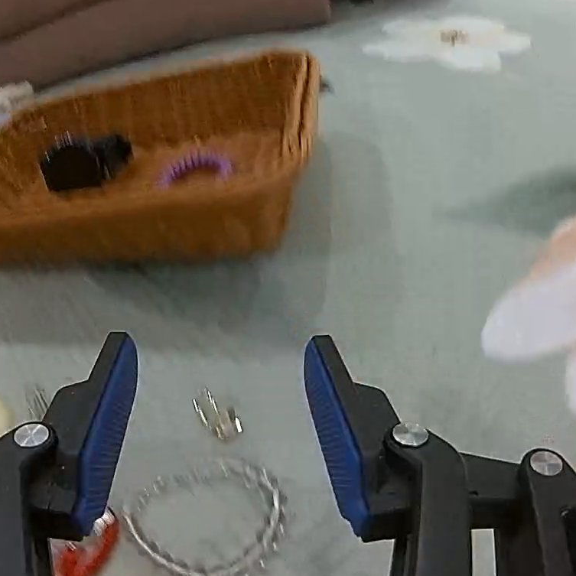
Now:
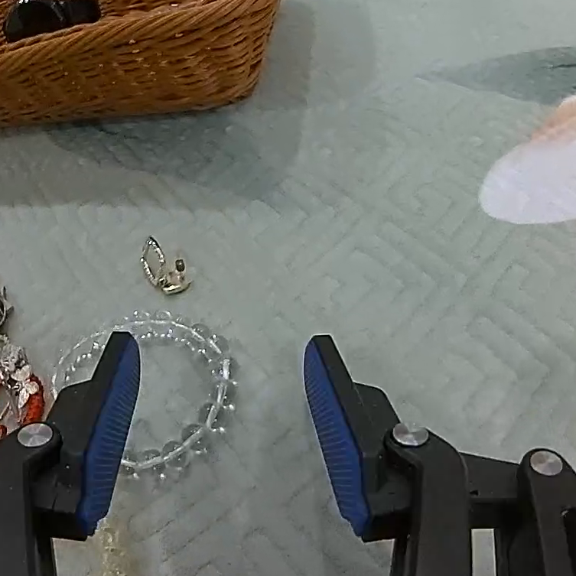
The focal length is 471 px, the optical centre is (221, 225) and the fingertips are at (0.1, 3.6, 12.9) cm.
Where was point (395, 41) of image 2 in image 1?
[406, 178]
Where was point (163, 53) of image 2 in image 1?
[205, 221]
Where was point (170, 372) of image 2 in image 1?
[228, 498]
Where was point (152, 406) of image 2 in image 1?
[215, 528]
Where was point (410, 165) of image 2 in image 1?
[423, 311]
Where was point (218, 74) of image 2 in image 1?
[250, 232]
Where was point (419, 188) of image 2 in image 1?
[431, 333]
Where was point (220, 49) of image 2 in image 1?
[253, 211]
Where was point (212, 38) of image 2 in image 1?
[245, 204]
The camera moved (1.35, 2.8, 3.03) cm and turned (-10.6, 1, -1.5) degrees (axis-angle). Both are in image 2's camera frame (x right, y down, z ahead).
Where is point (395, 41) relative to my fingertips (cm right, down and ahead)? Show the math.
Match in image 1: (406, 178)
Lens distortion: too large to triangulate
Estimated depth: about 23.7 cm
Right of the camera: about 9.8 cm
Down from the camera: about -10.3 cm
Offset = (right, down, depth) - fingertips = (9.8, -10.3, 23.7) - (0.1, 3.6, 12.9) = (9.7, -13.9, 10.8) cm
Between the fingers? no
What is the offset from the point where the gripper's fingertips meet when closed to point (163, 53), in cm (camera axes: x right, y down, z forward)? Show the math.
Match in image 1: (205, 221)
Lens distortion: too large to triangulate
Estimated depth: about 18.8 cm
Right of the camera: about -2.5 cm
Down from the camera: about -7.2 cm
Offset = (right, down, depth) - fingertips = (-2.5, -7.2, 18.8) - (0.1, 3.6, 12.9) = (-2.6, -10.8, 5.9) cm
Between the fingers? no
